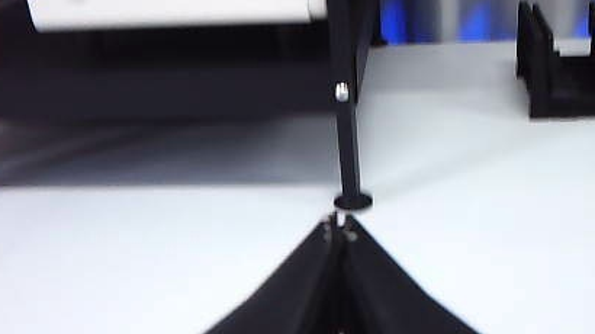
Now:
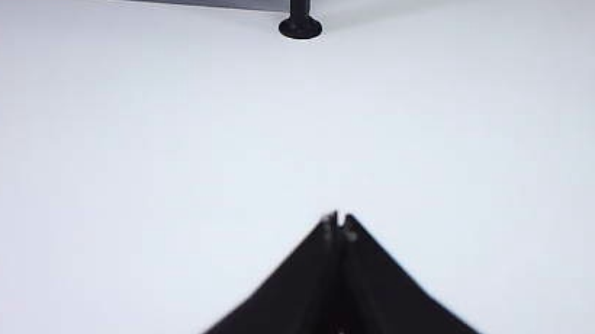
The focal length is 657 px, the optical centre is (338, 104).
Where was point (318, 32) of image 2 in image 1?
[369, 203]
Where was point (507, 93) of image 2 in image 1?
[550, 257]
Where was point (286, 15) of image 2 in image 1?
[339, 191]
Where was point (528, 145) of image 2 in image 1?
[574, 314]
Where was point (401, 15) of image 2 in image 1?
[444, 178]
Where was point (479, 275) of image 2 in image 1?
out of view
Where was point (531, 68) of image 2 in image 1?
[571, 228]
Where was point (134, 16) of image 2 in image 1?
[204, 202]
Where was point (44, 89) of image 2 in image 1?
[131, 286]
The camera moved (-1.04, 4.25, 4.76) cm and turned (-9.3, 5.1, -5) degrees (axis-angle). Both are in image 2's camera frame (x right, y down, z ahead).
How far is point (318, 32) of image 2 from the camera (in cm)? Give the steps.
Match in image 1: (369, 203)
Lens distortion: small
Without the rotation = (369, 203) rotated by (9.3, -5.1, 5) degrees = (306, 95)
Disparity in y = 95 - 32 = 63 px
Pixels from centre = 95 - 104 = -9 px
Depth = (focal length · move down - pixels from centre · move ahead) / disparity = (657 · 4.25 - (-9) · 4.76) / 63 = (2792.25 - (-42.84)) / 63 = 2835.09 / 63 = 45.0 cm
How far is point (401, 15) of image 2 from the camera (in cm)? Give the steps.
Match in image 1: (444, 178)
Lens distortion: small
Without the rotation = (444, 178) rotated by (9.3, -5.1, 5) degrees = (382, 77)
Disparity in y = 77 - 15 = 62 px
Pixels from centre = 77 - 104 = -27 px
Depth = (focal length · move down - pixels from centre · move ahead) / disparity = (657 · 4.25 - (-27) · 4.76) / 62 = (2792.25 - (-128.52)) / 62 = 2920.77 / 62 = 47.1 cm
